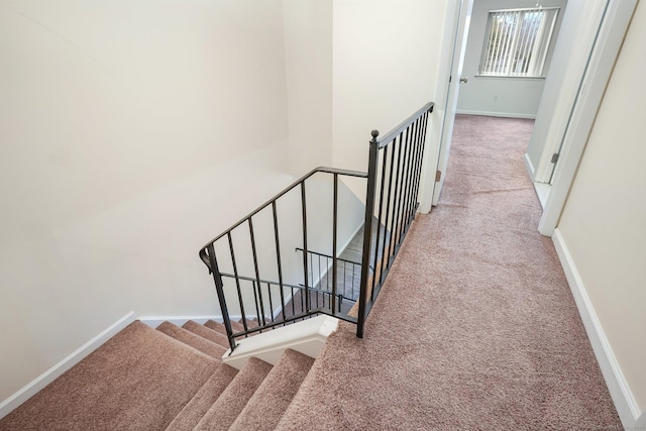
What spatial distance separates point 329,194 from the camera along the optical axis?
4.73m

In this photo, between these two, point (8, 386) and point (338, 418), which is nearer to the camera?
point (338, 418)

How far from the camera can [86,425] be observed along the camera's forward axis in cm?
164

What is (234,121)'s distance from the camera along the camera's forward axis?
2.70 metres

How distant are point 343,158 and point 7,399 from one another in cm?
287

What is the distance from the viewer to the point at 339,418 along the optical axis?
109 centimetres

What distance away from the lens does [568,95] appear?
259 centimetres

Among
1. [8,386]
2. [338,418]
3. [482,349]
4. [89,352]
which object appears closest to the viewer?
[338,418]

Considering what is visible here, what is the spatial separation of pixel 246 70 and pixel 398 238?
6.34ft

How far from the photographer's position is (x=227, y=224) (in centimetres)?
288

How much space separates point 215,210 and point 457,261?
1.97m

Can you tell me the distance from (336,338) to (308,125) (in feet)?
8.76

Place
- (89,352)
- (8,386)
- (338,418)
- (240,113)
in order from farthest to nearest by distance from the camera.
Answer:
1. (240,113)
2. (89,352)
3. (8,386)
4. (338,418)

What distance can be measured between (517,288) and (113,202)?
8.03 feet

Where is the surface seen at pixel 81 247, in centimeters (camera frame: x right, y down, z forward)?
(-143, 19, 184)

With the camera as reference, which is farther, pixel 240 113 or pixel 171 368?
pixel 240 113

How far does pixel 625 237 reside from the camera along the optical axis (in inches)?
50.6

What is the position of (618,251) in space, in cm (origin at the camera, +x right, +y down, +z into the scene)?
(126, 16, 132)

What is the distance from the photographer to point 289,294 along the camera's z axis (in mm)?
4441

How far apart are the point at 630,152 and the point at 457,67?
1.22 meters

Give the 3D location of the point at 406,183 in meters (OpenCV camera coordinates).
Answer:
(0.53, -0.21, 1.97)

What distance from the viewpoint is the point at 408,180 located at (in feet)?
6.66

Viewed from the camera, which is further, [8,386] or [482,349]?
[8,386]
